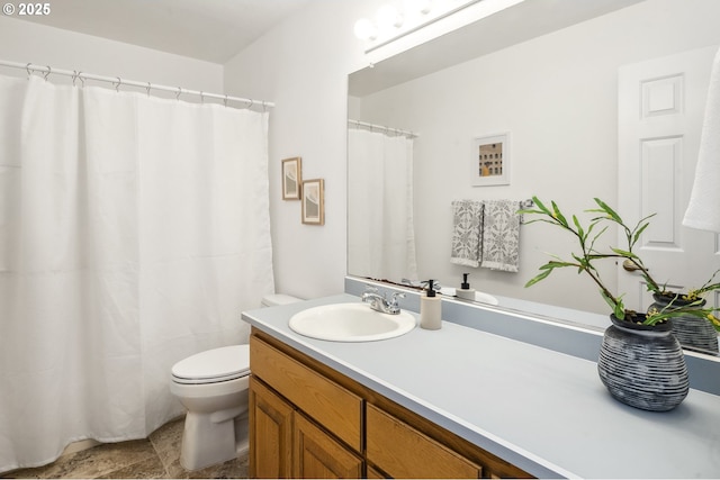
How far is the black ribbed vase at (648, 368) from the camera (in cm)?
80.4
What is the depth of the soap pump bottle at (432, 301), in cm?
135.9
